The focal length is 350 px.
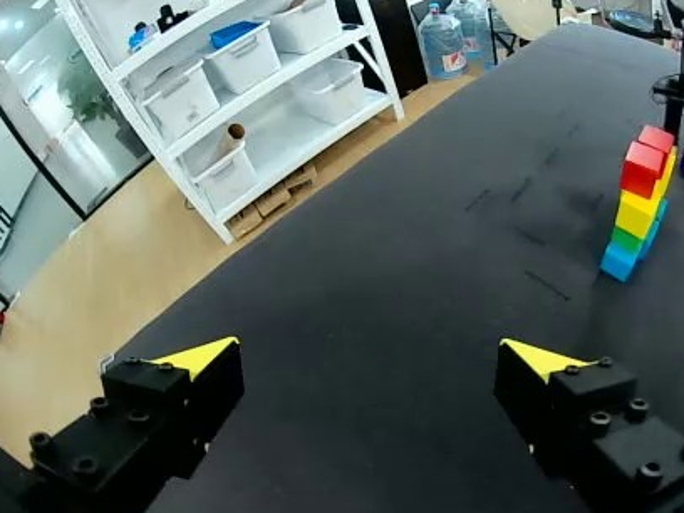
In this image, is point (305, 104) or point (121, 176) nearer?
point (305, 104)

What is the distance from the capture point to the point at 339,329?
0.345 meters

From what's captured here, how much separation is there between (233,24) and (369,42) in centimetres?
73.3

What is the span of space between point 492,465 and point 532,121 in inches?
17.13

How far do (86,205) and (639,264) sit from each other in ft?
11.623

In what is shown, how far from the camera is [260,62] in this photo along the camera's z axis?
127.3 centimetres

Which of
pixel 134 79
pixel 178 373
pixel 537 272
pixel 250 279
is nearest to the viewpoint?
pixel 178 373

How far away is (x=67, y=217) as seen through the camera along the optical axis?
247.6 cm

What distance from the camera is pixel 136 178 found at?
8.746ft

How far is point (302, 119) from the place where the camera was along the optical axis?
179.6 cm

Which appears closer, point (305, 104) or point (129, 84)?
point (129, 84)

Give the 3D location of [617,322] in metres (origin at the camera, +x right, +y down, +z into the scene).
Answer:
(0.238, 0.067, 0.237)

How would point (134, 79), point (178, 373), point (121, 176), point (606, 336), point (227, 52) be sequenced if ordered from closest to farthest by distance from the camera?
point (178, 373), point (606, 336), point (227, 52), point (134, 79), point (121, 176)

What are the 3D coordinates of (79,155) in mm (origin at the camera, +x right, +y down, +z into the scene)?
(-2274, -776, 2320)

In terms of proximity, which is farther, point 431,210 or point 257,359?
point 431,210

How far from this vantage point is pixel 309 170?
1.724 meters

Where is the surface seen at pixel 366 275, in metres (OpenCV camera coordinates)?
(0.025, 0.020, 0.372)

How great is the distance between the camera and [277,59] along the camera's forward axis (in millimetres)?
1319

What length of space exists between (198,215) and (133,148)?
137.2 cm

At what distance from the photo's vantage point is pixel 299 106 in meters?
1.823

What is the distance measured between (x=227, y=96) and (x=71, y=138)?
6.567ft

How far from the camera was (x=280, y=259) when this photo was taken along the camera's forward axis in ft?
1.419

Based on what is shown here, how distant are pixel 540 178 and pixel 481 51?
1941mm
